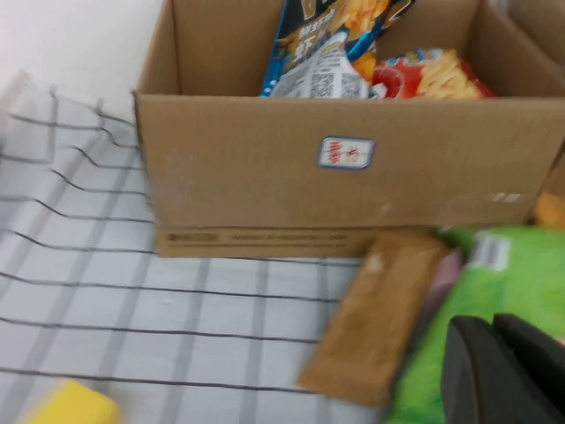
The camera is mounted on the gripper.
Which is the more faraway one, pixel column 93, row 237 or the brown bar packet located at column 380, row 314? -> pixel column 93, row 237
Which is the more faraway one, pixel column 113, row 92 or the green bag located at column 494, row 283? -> pixel column 113, row 92
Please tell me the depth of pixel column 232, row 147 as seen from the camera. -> 35.5 cm
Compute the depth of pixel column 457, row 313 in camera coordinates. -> 33.6 cm
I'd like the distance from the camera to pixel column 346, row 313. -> 37.2 cm
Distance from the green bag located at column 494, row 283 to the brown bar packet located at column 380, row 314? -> 7.6 cm
